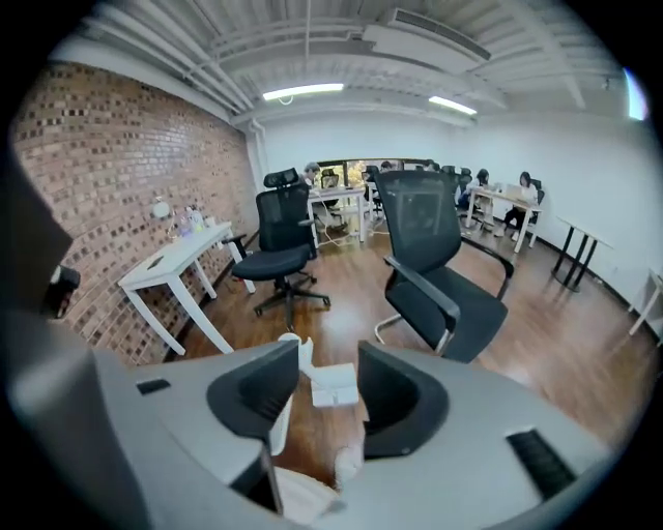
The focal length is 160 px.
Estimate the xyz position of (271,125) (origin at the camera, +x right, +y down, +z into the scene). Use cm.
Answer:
(-137.2, -319.3, 278.2)

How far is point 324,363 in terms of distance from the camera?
0.867 m

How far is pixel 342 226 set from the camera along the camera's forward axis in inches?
111.03

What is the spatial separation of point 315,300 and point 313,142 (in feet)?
11.925

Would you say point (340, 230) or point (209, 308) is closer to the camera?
point (209, 308)

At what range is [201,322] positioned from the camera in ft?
2.449

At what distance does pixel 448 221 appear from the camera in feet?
2.179

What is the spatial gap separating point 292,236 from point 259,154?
2960mm

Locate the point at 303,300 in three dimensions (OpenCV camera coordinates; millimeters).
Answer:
(-256, 339, 1380)

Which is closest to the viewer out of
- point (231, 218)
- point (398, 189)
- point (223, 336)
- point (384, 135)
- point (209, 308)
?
point (398, 189)

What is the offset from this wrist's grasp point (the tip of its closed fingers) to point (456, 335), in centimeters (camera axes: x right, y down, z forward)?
(48.0, 22.2, 35.9)

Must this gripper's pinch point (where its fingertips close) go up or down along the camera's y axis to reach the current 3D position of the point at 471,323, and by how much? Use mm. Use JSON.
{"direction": "down", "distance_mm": 195}

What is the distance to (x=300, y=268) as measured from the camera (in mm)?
903

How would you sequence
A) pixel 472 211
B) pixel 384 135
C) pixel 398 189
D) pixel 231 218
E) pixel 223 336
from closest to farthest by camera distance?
pixel 398 189 → pixel 223 336 → pixel 231 218 → pixel 472 211 → pixel 384 135

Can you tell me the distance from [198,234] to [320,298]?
1.145 meters

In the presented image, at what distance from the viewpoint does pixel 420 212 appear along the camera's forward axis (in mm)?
619

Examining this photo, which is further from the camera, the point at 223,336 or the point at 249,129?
the point at 249,129

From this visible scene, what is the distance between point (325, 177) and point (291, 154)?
1.068 m

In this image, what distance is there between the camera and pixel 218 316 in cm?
127.0

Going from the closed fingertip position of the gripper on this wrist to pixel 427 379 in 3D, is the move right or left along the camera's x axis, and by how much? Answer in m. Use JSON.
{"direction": "right", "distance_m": 0.050}

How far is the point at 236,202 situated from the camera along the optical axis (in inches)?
96.17

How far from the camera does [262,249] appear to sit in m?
1.310

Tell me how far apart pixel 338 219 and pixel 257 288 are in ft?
7.823

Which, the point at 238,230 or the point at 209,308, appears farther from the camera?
the point at 238,230

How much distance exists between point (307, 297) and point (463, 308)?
1183 millimetres

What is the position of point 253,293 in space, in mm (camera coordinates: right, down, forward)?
(-826, 320, 1538)

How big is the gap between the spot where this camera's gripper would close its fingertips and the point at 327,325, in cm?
109.6
